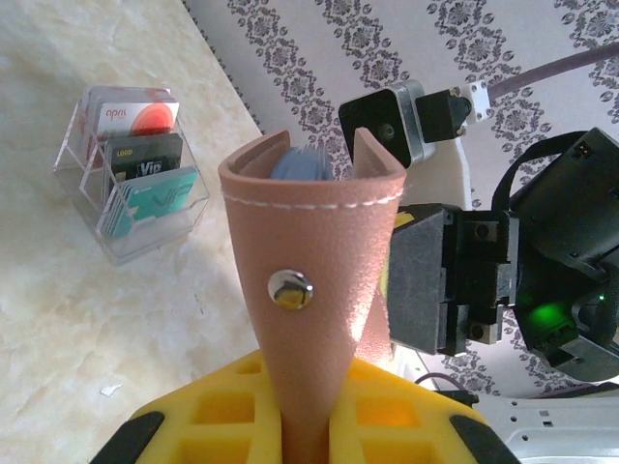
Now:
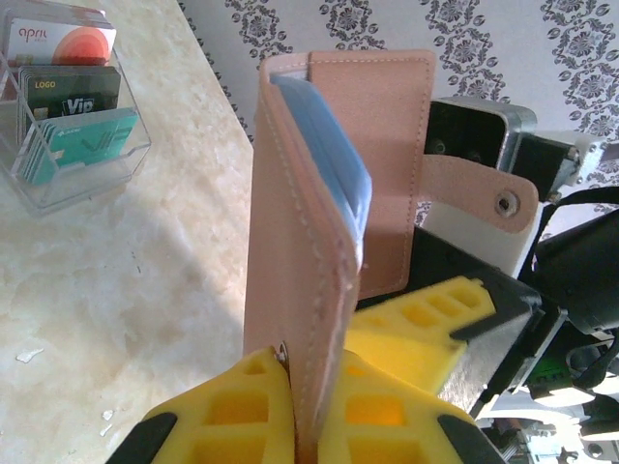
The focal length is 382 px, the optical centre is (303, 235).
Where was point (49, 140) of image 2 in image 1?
[127, 198]
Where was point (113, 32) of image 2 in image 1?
[176, 105]
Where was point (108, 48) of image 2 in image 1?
[173, 118]
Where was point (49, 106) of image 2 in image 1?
[127, 170]
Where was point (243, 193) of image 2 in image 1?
hidden
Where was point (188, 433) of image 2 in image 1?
on the gripper
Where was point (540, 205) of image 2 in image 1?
moved
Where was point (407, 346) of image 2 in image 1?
moved
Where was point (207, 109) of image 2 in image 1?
hidden
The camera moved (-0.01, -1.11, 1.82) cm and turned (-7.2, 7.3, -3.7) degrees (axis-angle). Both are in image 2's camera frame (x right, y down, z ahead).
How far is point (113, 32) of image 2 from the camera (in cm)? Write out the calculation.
Same point in image 1: (176, 105)
Lens distortion: small
Without the rotation = (176, 105) rotated by (7.2, -7.3, 3.7) degrees = (122, 29)
Shift in x = 122 - 113 = 9 px, too small to triangulate
Depth by eye ≈ 29.8 cm
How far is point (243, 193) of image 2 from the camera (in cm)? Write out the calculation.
Same point in image 1: hidden, so can't triangulate
Depth by eye ≈ 54.1 cm
